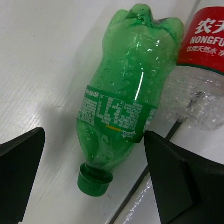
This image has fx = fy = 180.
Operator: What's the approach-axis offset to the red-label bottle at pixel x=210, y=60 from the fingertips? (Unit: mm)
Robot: About 34 mm.
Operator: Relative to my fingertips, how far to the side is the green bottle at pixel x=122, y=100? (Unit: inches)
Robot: Looks like 0.8 in right.
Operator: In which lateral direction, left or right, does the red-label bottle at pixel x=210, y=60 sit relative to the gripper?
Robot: Right, as far as I can tell.
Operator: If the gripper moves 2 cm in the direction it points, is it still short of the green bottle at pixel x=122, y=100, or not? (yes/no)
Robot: no
